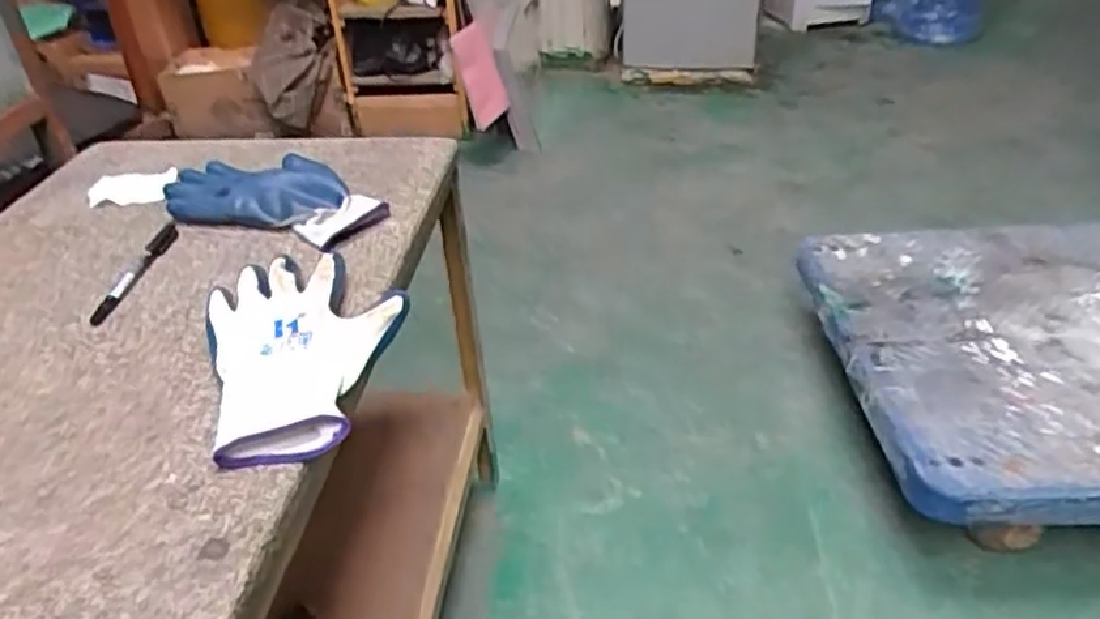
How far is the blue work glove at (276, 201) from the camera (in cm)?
78.3
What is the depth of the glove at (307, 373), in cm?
58.8
